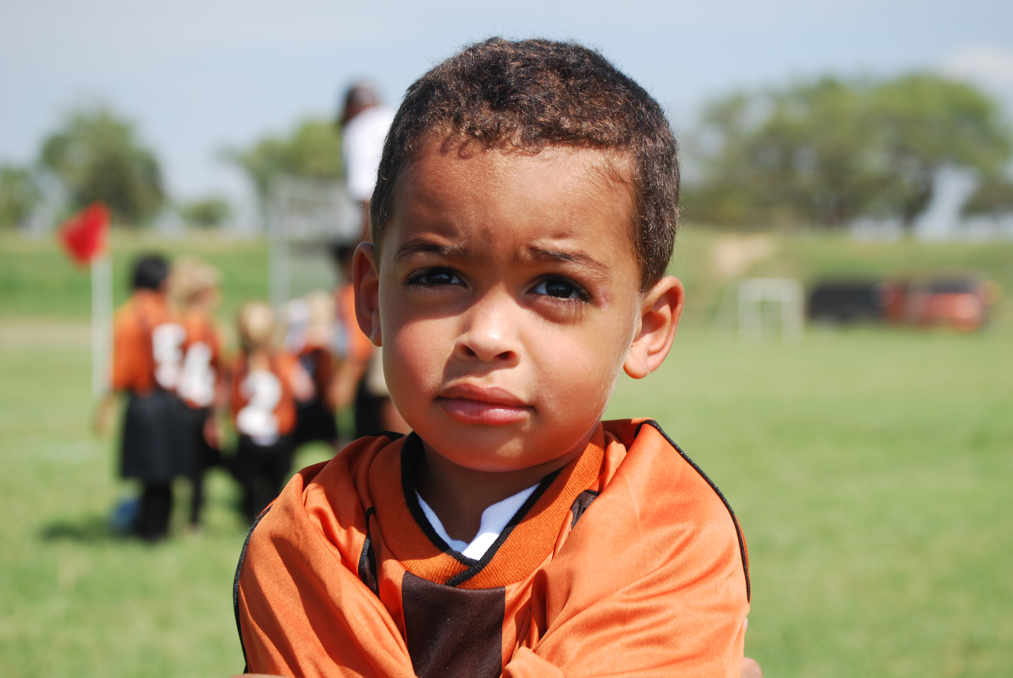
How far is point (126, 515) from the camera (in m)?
5.367
